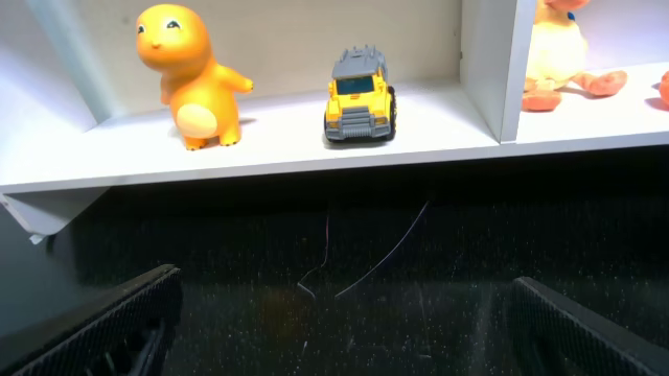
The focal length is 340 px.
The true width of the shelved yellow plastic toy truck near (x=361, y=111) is 5.8 centimetres.
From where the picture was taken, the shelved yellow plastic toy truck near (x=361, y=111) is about 28.3 centimetres away.
